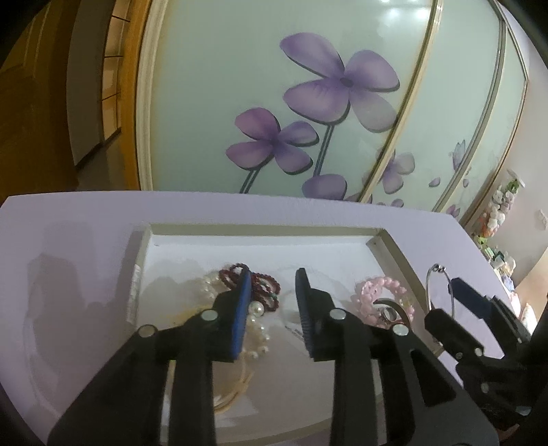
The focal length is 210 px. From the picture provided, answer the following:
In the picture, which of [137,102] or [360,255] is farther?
[137,102]

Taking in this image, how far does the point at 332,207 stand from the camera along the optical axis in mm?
326

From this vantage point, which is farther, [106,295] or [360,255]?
[360,255]

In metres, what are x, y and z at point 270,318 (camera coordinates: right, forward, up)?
(-0.002, 0.166, -0.081)

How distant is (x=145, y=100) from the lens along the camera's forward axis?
39.0 cm

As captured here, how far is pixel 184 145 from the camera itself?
1.716 ft

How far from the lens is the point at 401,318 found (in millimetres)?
178

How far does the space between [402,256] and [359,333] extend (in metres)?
0.220

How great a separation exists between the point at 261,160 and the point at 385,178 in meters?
0.578

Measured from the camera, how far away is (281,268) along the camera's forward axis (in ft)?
0.688

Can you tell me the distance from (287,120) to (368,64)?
0.320m

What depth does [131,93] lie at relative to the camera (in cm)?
35.2

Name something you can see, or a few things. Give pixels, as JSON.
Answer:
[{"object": "dark red bead bracelet", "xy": [264, 285]}, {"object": "pearl strand", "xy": [255, 329]}]

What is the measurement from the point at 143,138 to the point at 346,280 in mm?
572

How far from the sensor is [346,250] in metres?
0.254

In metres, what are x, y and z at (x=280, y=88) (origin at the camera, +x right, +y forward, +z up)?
(0.019, 0.473, 0.357)

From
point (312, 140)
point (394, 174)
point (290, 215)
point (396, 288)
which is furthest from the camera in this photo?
point (394, 174)

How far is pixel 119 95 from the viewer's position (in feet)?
5.742
